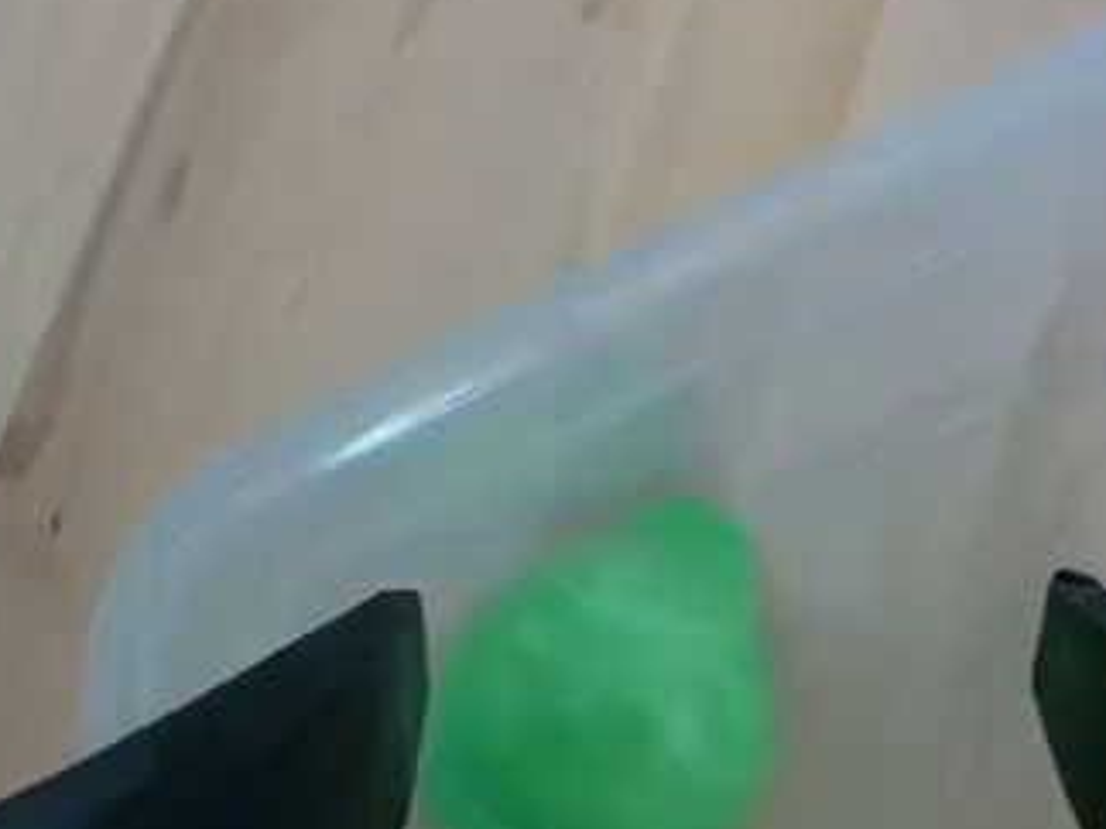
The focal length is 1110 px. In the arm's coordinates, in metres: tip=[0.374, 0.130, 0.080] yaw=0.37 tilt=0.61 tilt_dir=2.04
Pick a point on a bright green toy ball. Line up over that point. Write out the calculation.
Bright green toy ball: at (594, 710)
Where the gripper would land: (719, 660)
Error right in the image ≈ -0.017 m
Error up in the image ≈ -0.006 m
Image right, in the arm's axes = (cos(yaw), sin(yaw)) = (cos(0.37), sin(0.37)) = (0.932, 0.362)
Image up, in the arm's axes = (-sin(yaw), cos(yaw)) = (-0.362, 0.932)
Move = error right × image right + error up × image up = -0.017 × (0.932, 0.362) + (-0.006) × (-0.362, 0.932) = (-0.014, -0.012) m
Goal = tip + move = (0.374, 0.130) + (-0.014, -0.012) = (0.360, 0.118) m
Length of the move = √((-0.014)² + (-0.012)²) = 0.018 m
Lined up before the move (within 0.02 m)? 0.018 < 0.02, so yes
